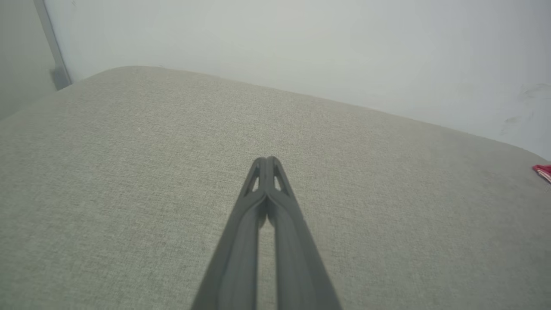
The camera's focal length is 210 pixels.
<question>Of the two, the point at (117,59) and the point at (390,271), which one is farther back?
(A) the point at (390,271)
(B) the point at (117,59)</question>
<answer>(B) the point at (117,59)</answer>
<question>Can you tell how far the point at (425,153) is from the camera?
(A) 23.7 centimetres
(B) 34.4 centimetres
(C) 16.4 centimetres</question>
<answer>(B) 34.4 centimetres</answer>
<question>Which is nearer to us in this shot, the point at (279,138) or the point at (137,75)?
(A) the point at (279,138)
(B) the point at (137,75)</question>
<answer>(A) the point at (279,138)</answer>
<question>Depth to the point at (80,121), please.
(A) 26.2 centimetres
(B) 47.5 centimetres
(C) 14.4 centimetres
(D) 86.2 centimetres</question>
<answer>(A) 26.2 centimetres</answer>
<question>How far off is the point at (88,173) from whoever took this picture?
(A) 12.2 centimetres
(B) 33.1 centimetres
(C) 20.1 centimetres
(D) 7.5 centimetres</question>
<answer>(C) 20.1 centimetres</answer>
